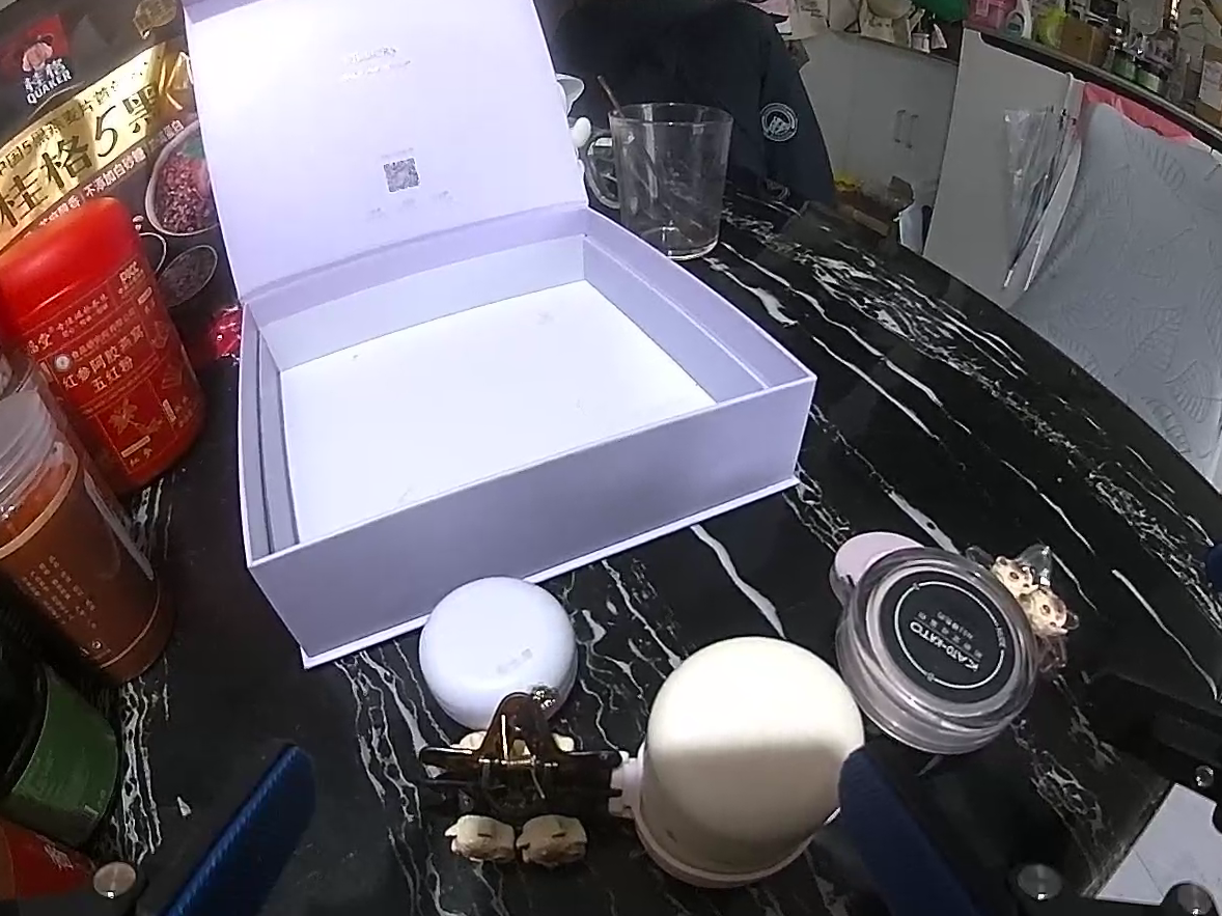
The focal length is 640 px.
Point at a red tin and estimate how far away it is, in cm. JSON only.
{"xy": [92, 337], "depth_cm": 23.1}
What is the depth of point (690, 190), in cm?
38.9
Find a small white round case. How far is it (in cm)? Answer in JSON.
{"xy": [497, 654], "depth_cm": 18.8}
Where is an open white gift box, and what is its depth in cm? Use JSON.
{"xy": [538, 472], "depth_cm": 20.9}
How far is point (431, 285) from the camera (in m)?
0.362
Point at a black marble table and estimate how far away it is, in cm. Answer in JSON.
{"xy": [964, 389], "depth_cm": 32.9}
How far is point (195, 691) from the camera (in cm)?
22.1
